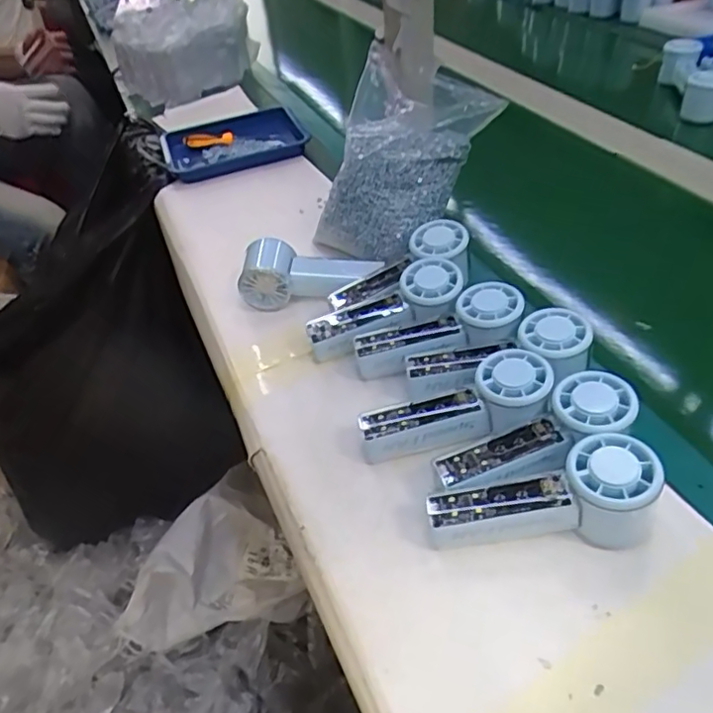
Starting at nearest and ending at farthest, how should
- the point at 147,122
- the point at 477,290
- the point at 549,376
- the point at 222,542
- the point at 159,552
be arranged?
the point at 549,376
the point at 477,290
the point at 147,122
the point at 159,552
the point at 222,542

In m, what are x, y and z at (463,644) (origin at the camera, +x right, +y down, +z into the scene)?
(0.066, 0.178, 0.379)

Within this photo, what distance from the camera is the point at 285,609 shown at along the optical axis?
1106 millimetres

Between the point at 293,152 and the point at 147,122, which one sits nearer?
the point at 293,152

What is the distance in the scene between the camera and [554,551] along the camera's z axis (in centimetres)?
41.5

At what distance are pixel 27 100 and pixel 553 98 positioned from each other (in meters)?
0.952

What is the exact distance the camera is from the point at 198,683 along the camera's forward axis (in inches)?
40.85

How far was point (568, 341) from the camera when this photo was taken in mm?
476

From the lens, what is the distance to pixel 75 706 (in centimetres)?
103.2

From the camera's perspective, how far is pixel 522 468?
0.427 meters

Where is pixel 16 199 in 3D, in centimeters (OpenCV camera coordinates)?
(-69.1, -31.9, 124.6)

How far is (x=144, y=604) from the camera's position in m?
1.078

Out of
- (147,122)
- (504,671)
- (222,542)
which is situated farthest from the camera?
(222,542)

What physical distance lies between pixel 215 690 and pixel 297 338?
0.737 m

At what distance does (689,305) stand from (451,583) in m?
0.924

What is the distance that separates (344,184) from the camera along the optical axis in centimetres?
62.2

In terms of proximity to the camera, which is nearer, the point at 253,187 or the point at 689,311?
the point at 253,187

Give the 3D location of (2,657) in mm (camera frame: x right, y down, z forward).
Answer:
(-636, 540, 1102)

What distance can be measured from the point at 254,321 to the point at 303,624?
0.710m

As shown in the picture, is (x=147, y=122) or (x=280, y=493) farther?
(x=147, y=122)

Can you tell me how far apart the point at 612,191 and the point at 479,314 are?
1.555 ft

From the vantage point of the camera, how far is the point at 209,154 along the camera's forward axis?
890 millimetres

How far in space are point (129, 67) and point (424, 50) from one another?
689 millimetres
